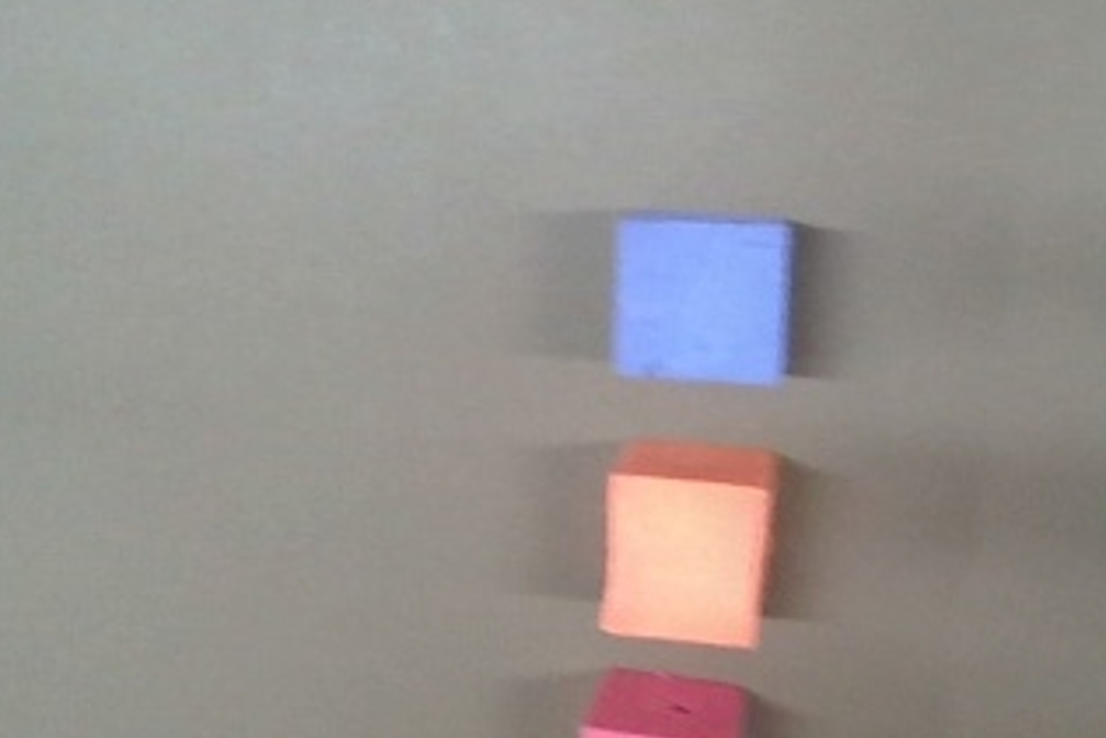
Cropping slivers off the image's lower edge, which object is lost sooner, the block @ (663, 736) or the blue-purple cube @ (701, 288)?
the block
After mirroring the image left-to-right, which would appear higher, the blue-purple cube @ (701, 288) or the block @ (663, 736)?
the blue-purple cube
